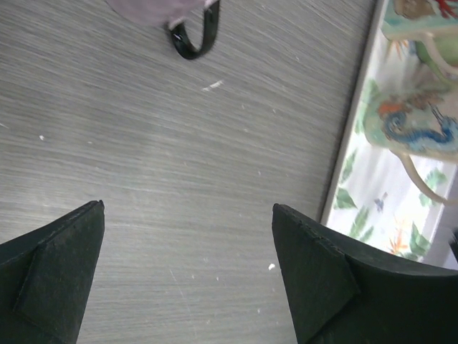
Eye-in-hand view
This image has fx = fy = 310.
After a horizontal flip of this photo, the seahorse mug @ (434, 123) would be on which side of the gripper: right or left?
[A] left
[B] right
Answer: [A] left
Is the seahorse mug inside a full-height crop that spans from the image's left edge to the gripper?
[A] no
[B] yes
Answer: [A] no
